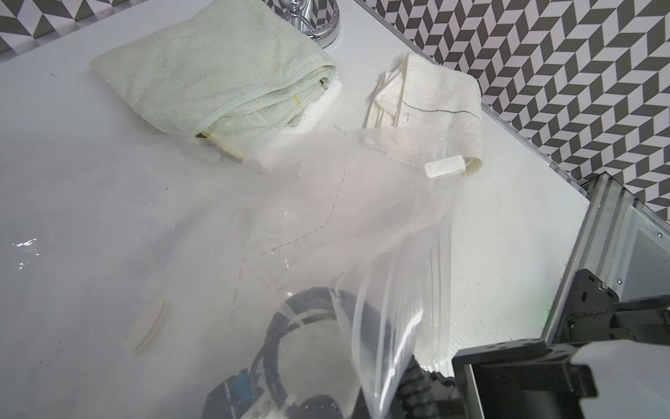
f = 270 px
(1) I want to know how far the spot at [302, 81] is from the camera.
Solution: 350mm.
(2) Is it the spot at [169, 130] or the spot at [484, 220] that's farther from the camera?
Solution: The spot at [484, 220].
(3) What's the depth of the spot at [348, 57] in this frame?
Solution: 450mm.
(4) More than 170mm between the camera and the spot at [266, 216]? Reply YES or NO.
Solution: YES.
